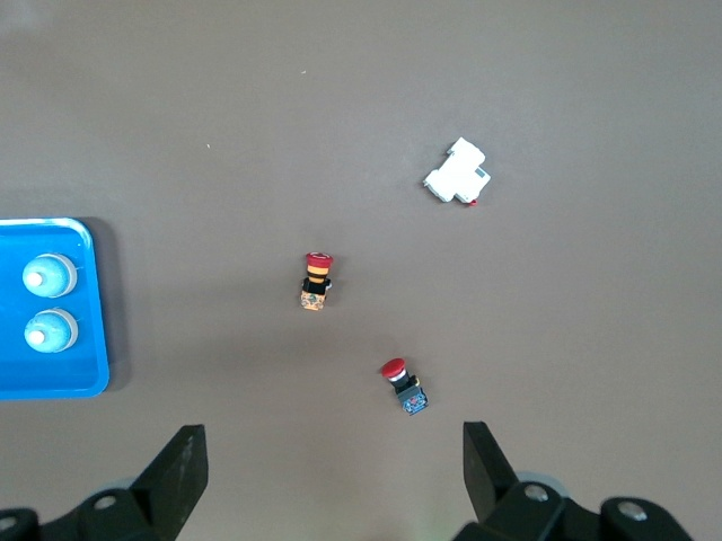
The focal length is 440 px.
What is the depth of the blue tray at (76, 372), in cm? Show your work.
Real size ≈ 26.0 cm
Opposite edges: (49, 219), (55, 397)
Apparent size = √((55 − 49)² + (397 − 219)²) = 178 px
Depth = focal length × real size / apparent size = 440 × 26.0 / 178 = 64.3 cm
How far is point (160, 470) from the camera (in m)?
0.118
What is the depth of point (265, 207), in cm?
62.2
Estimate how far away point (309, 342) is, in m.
0.651
